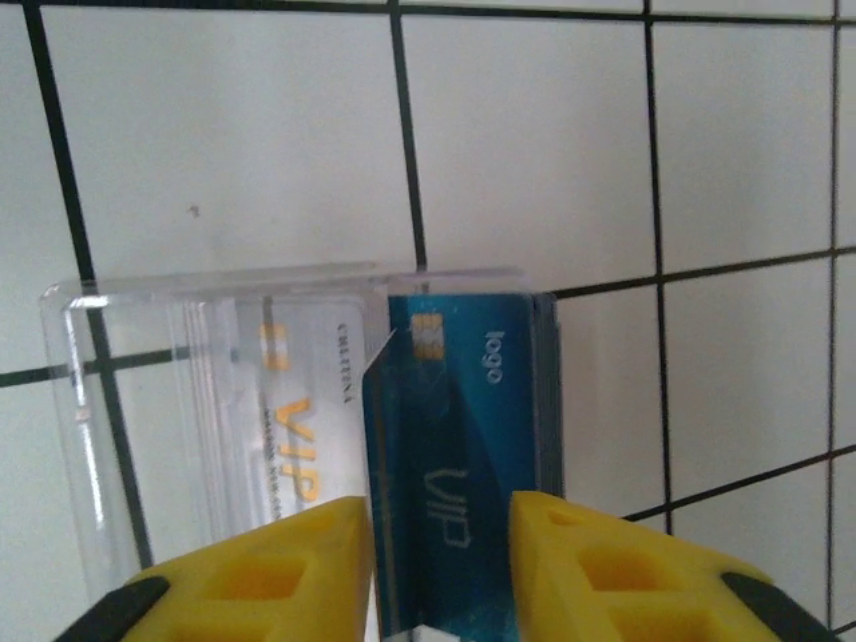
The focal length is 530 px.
| fingertips to the cards seen at [455, 401] (cm) | 3 |
